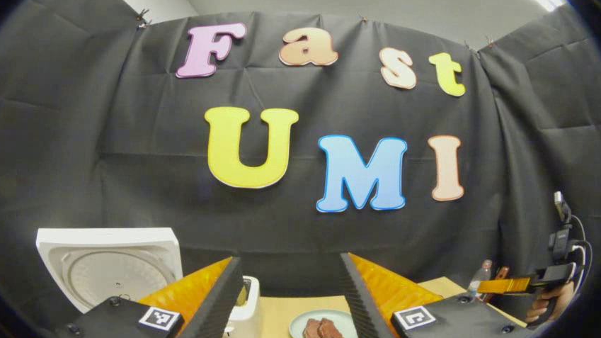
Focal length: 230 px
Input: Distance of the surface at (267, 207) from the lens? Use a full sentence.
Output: Measured from the camera, the surface at (267, 207) is 81.9 centimeters away.
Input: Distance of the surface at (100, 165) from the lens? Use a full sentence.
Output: Measured from the camera, the surface at (100, 165) is 70.9 centimeters away.
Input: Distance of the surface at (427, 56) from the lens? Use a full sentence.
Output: Measured from the camera, the surface at (427, 56) is 90.8 centimeters away.
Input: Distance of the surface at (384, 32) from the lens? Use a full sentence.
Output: Measured from the camera, the surface at (384, 32) is 90.8 centimeters away.
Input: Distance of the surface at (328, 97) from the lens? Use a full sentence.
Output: Measured from the camera, the surface at (328, 97) is 86.9 centimeters away.
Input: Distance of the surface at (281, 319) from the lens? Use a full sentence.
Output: Measured from the camera, the surface at (281, 319) is 61.0 centimeters away.
